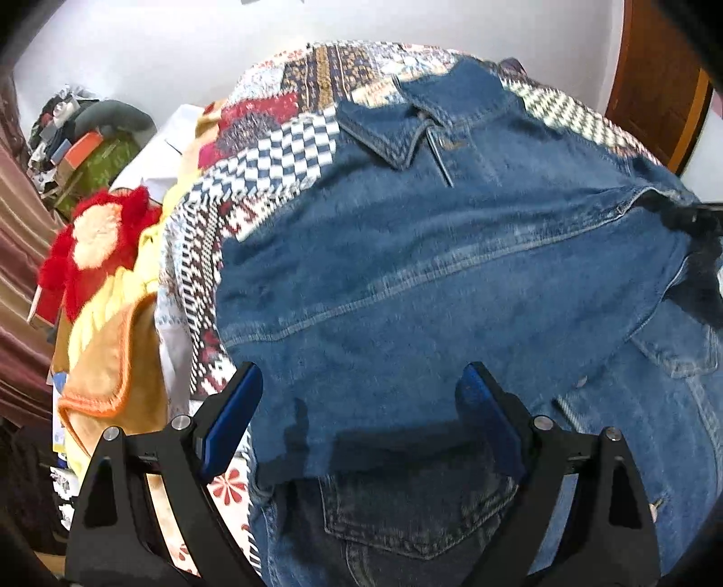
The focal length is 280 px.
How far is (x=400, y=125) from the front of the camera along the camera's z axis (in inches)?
8.33

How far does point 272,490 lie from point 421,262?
18.0cm

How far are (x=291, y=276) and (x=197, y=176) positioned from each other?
0.28m

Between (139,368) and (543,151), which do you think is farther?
(543,151)

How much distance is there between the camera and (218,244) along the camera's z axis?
258mm

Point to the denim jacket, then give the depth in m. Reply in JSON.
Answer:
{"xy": [452, 289], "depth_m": 0.165}

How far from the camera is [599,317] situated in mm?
133

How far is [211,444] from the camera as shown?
62 millimetres

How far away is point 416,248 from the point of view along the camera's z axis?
0.19m

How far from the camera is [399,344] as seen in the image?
0.533 ft

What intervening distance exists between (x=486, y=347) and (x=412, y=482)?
0.09 m

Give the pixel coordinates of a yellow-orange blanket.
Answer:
[104,361]

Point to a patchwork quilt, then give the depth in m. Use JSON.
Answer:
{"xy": [289, 149], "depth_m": 0.288}

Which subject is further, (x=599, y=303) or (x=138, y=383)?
(x=138, y=383)

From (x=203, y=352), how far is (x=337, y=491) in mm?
166

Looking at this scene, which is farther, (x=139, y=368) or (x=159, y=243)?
(x=159, y=243)

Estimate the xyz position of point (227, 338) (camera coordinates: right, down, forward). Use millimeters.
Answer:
(-100, 35, 186)

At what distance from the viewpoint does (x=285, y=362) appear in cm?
17.5

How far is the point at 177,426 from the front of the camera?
6.4 centimetres

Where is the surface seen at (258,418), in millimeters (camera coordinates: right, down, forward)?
(-69, 84, 160)
